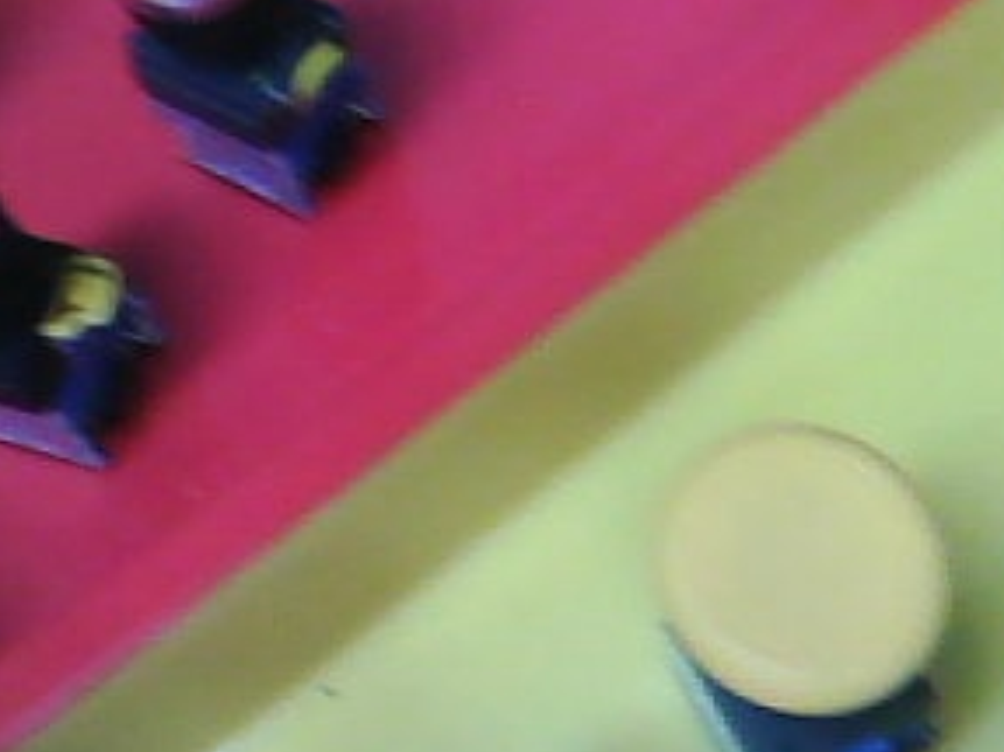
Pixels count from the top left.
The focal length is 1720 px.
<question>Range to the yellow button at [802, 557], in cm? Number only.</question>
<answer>22.3</answer>
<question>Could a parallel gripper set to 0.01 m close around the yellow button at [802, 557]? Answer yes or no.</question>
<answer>No</answer>
